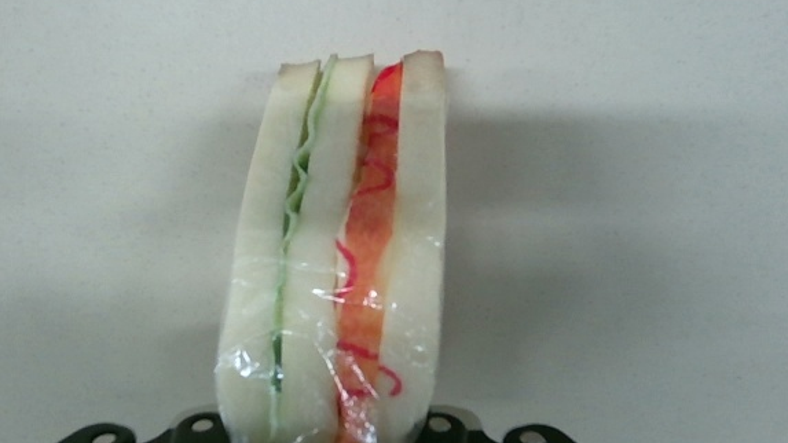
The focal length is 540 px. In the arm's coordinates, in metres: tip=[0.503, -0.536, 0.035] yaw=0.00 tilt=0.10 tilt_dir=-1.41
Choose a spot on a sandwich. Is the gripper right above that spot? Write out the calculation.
Sandwich: pixel (333, 300)
Where the gripper would land: (342, 332)
Gap right in the image ~ 0.002 m
Gap up in the image ~ 0.046 m
Image right, in the arm's axes = (cos(yaw), sin(yaw)) = (cos(0.00), sin(0.00)) = (1.000, 0.000)
Image up, in the arm's axes = (-sin(yaw), cos(yaw)) = (0.000, 1.000)
Move = gap right * image right + gap up * image up = 0.002 * (1.000, 0.000) + 0.046 * (0.000, 1.000) = (0.002, 0.046) m
Goal = tip + move = (0.503, -0.536) + (0.002, 0.046) = (0.505, -0.490) m
Length of the move = sqrt(0.002**2 + 0.046**2) = 0.046 m
Lined up (within 0.02 m)? 0.046 >= 0.02, so no
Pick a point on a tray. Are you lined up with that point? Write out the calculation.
Tray: pixel (620, 147)
Where the gripper would land: (342, 332)
Gap right in the image ~ 0.093 m
Gap up in the image ~ 0.066 m
Image right, in the arm's axes = (cos(yaw), sin(yaw)) = (cos(0.00), sin(0.00)) = (1.000, 0.000)
Image up, in the arm's axes = (-sin(yaw), cos(yaw)) = (0.000, 1.000)
Move = gap right * image right + gap up * image up = 0.093 * (1.000, 0.000) + 0.066 * (0.000, 1.000) = (0.093, 0.066) m
Goal = tip + move = (0.503, -0.536) + (0.093, 0.066) = (0.596, -0.470) m
Length of the move = sqrt(0.093**2 + 0.066**2) = 0.114 m
Lined up (within 0.02 m)? 0.114 >= 0.02, so no
